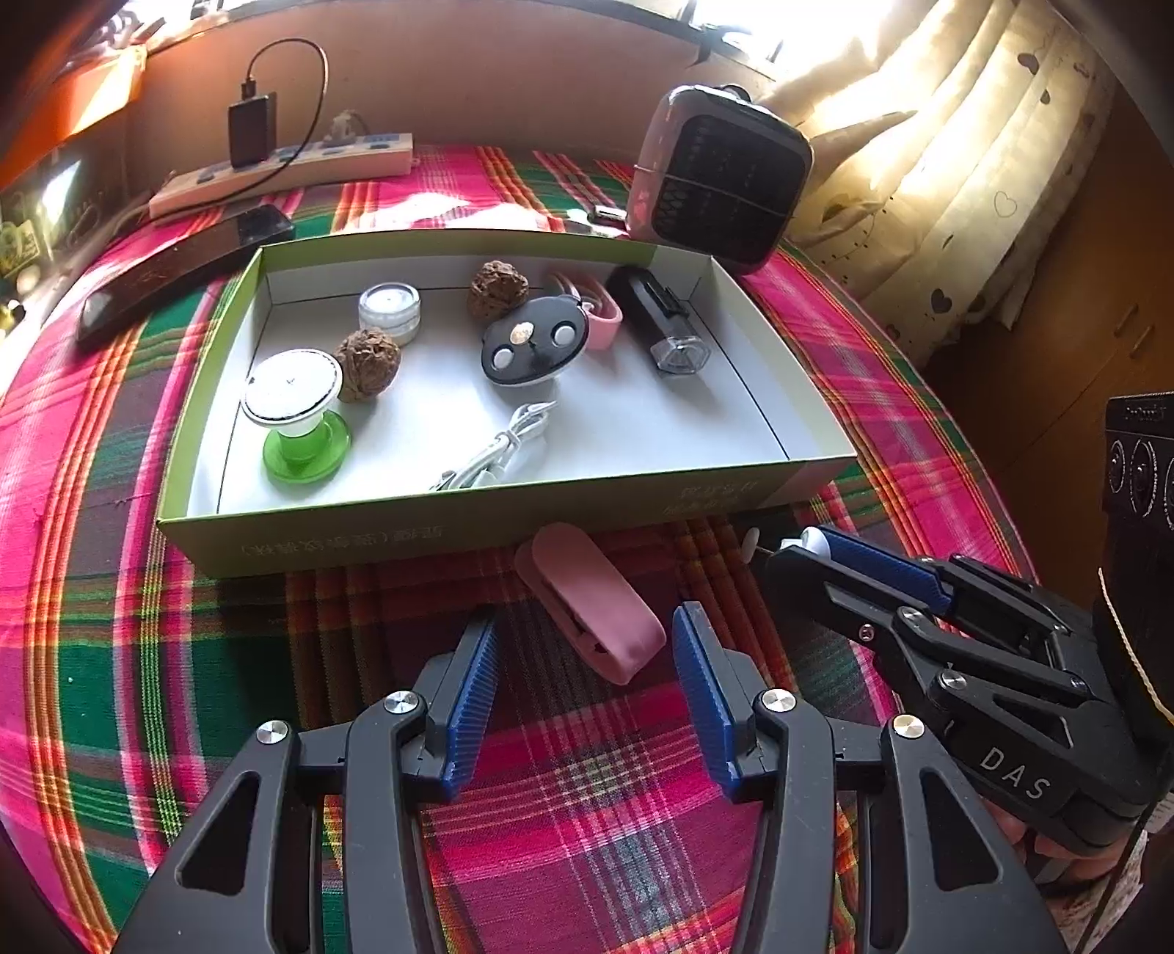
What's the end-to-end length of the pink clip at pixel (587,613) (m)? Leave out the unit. 0.047
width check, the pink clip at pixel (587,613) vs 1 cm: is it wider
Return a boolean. true
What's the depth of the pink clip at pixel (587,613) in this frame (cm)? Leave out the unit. 11.6
